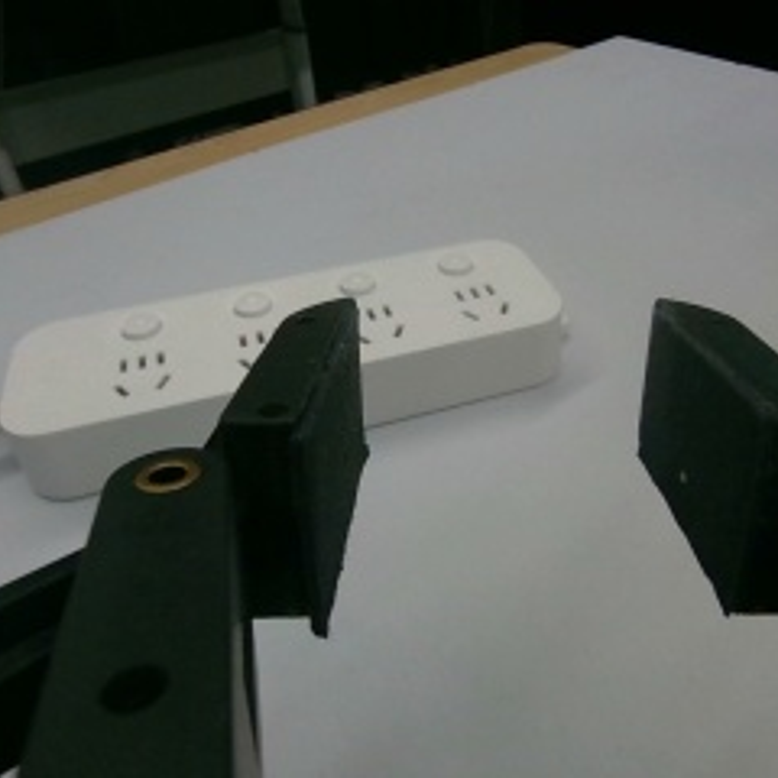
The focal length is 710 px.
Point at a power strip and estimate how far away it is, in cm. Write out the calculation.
Position in the image: (124, 377)
Edge pixels: (5, 424), (556, 292)
Size in the image = √((556 - 5)² + (424 - 292)²) = 567 px
Actual size ≈ 20.2 cm
Distance from the camera = focal length × actual size / size in the image = 710 × 20.2 / 567 = 25.3 cm
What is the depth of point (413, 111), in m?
0.537
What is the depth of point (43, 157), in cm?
156.8
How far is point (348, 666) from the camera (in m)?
0.196
